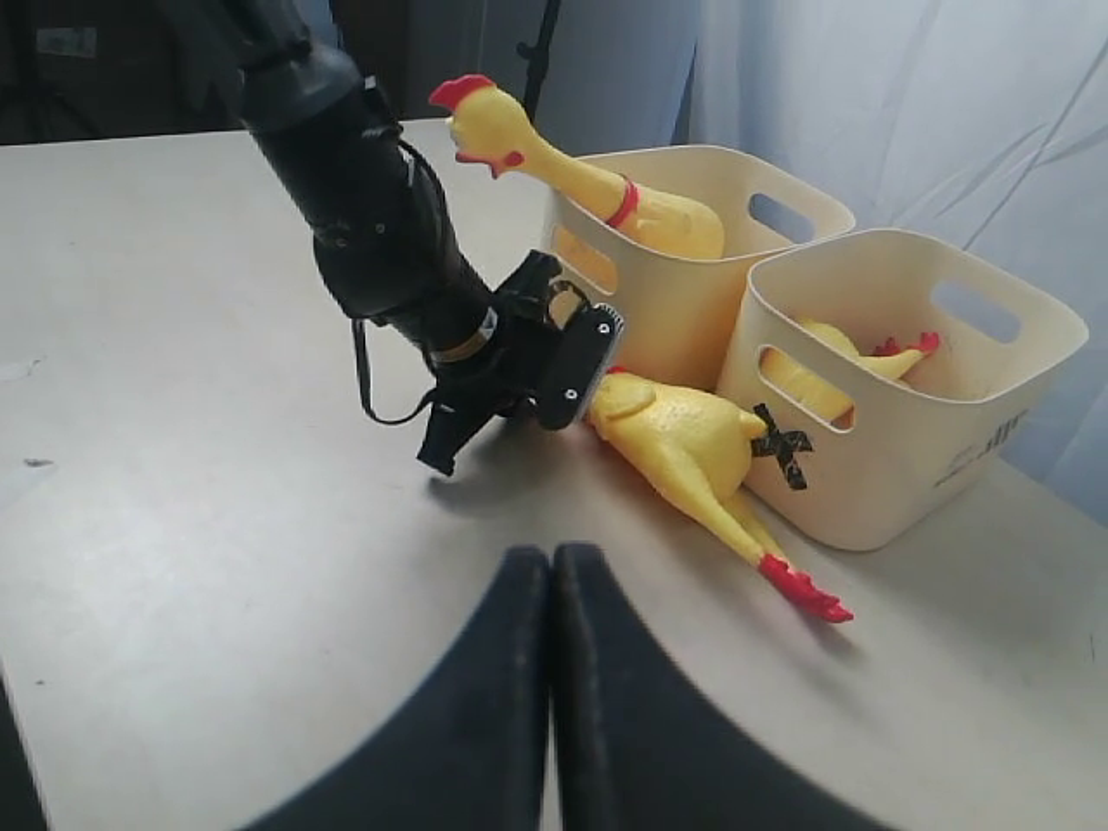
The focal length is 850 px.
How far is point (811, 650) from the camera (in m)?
0.510
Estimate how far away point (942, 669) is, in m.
0.517
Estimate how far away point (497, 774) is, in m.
0.066
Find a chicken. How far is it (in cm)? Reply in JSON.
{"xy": [494, 134], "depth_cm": 56.6}
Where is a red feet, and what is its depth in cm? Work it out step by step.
Pixel: (793, 584)
Endpoints: (762, 559), (842, 622)
Apparent span = √((842 − 762)² + (622 − 559)²) = 102 px
Physical span ≈ 6.0 cm
Distance from the camera = focal length × physical span ÷ apparent span = 850 × 6.0 ÷ 102 = 50.0 cm
